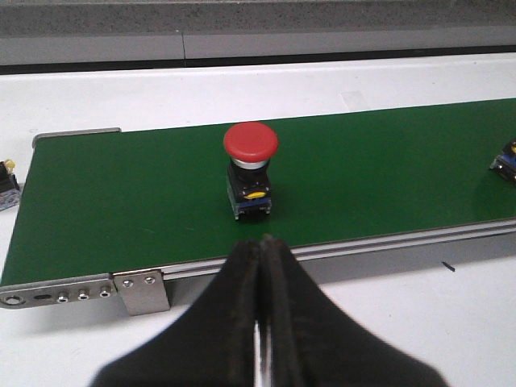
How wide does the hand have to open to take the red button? Something like 3.7 centimeters.
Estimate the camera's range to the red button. Roughly 26.8 centimeters from the viewpoint.
